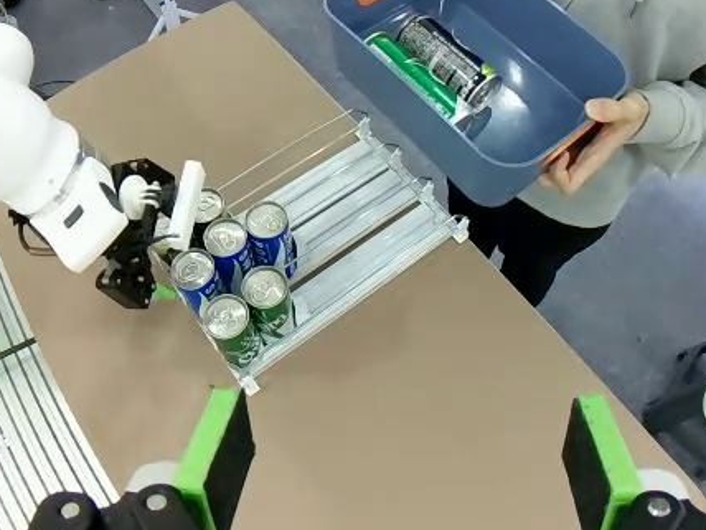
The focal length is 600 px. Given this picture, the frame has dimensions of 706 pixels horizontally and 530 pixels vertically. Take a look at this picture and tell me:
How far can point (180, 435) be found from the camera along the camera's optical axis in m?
0.724

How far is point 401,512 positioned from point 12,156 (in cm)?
57.3

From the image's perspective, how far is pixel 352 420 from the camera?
2.404 ft

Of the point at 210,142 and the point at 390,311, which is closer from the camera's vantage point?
the point at 390,311

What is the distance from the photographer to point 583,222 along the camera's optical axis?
2.903 feet

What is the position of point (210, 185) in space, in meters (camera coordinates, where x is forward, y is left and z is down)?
(0.883, 0.218, -0.119)

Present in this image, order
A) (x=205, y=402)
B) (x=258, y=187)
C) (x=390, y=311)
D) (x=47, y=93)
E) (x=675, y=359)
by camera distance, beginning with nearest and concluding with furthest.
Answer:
1. (x=205, y=402)
2. (x=390, y=311)
3. (x=258, y=187)
4. (x=675, y=359)
5. (x=47, y=93)

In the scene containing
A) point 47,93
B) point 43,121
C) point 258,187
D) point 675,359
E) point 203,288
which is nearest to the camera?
point 43,121

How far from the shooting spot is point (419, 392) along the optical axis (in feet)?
2.451

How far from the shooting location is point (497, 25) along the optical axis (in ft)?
2.097

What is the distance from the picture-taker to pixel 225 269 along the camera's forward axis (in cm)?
69.8

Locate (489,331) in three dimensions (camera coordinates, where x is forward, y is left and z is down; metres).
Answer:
(0.782, -0.182, 0.090)

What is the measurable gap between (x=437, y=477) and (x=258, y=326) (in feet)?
0.945

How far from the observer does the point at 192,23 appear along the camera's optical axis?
1039mm

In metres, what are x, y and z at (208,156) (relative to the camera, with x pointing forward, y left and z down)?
(0.905, 0.228, -0.169)

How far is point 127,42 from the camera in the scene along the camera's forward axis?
2.214m

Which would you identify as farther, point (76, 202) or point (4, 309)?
point (4, 309)

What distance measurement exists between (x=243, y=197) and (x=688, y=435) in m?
1.477

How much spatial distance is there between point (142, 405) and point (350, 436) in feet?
0.904

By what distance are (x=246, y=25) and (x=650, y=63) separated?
29.17 inches

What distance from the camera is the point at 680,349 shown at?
1708 mm

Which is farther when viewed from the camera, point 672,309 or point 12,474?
point 672,309

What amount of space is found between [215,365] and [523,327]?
41.6 centimetres
